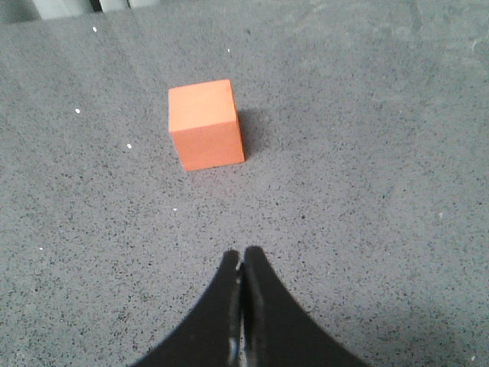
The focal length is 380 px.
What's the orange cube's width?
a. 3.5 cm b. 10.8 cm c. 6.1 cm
c. 6.1 cm
